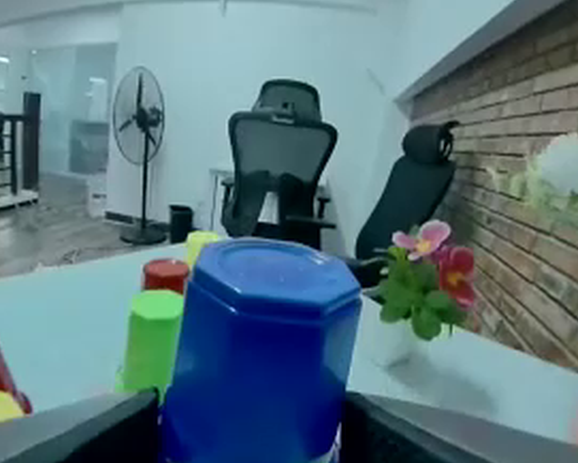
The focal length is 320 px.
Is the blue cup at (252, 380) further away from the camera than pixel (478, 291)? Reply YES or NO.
NO
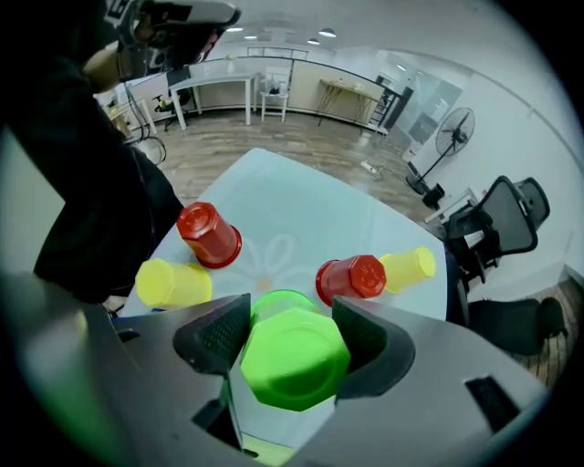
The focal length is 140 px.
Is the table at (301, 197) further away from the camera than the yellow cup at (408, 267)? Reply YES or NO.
YES
